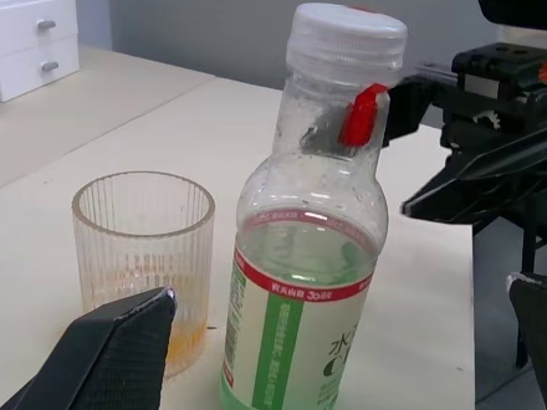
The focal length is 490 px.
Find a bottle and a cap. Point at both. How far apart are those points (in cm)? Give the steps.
Bottle: pixel (312, 211), depth ≈ 18.3 cm
Cap: pixel (340, 44), depth ≈ 15.4 cm
Offset in the image plane ≈ 5.1 cm
Depth offset = 18.3 - 15.4 = 2.9 cm
Straight-line distance = √(offset in the image plane² + depth offset²) = √(5.1² + 2.9²) = 5.9 cm
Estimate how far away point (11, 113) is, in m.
0.523
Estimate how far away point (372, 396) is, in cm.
28.2
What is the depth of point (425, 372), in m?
0.303
